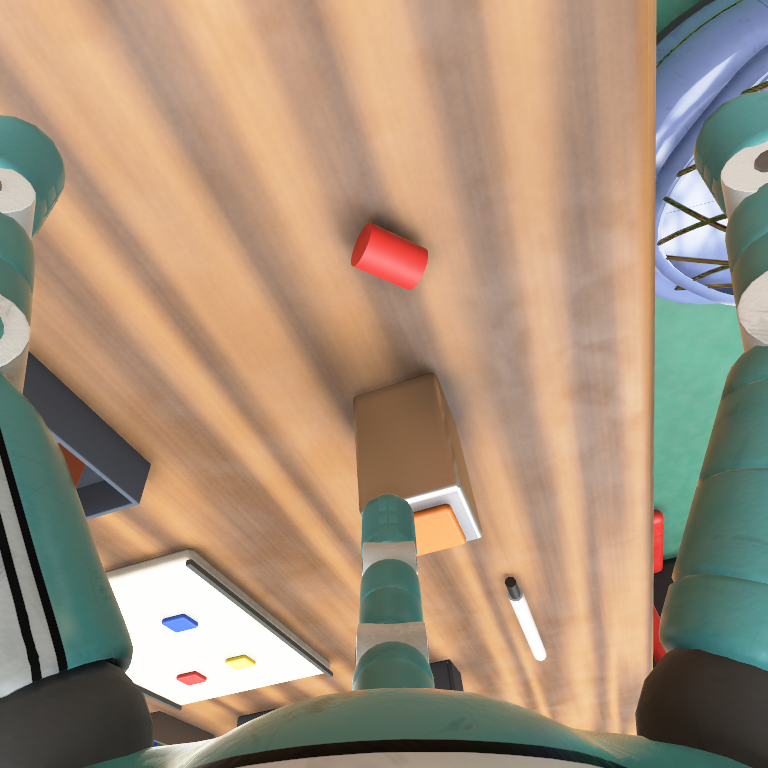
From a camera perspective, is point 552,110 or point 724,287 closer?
point 552,110

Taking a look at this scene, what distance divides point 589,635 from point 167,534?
0.458 metres

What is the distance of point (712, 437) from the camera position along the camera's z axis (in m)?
0.066

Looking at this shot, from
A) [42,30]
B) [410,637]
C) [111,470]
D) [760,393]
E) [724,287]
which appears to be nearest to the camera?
[760,393]

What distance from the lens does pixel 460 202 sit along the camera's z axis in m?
0.233

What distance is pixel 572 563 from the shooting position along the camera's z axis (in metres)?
0.466

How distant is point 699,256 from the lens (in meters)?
1.045

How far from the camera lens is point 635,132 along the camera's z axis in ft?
0.720

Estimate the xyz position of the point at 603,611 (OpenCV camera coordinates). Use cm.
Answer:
(22.2, 23.0, 54.1)

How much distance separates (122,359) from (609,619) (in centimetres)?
53.0

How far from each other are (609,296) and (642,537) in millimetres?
263

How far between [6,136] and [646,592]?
1.933 feet

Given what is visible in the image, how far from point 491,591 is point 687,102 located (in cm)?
83.4

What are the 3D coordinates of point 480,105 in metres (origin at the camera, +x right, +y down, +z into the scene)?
(0.037, -0.108, 0.207)

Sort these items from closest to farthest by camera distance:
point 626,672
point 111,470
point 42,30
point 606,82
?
point 42,30 < point 606,82 < point 111,470 < point 626,672

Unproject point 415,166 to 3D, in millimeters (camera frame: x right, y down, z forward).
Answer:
(13, -90, 221)

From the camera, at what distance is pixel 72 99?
194 mm

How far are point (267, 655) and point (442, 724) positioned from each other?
554 millimetres

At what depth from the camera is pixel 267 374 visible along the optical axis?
29.1 centimetres

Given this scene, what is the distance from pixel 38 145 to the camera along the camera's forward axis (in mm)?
100

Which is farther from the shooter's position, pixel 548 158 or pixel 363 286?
pixel 363 286

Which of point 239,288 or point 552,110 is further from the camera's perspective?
point 239,288

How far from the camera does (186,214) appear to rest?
22.7 cm
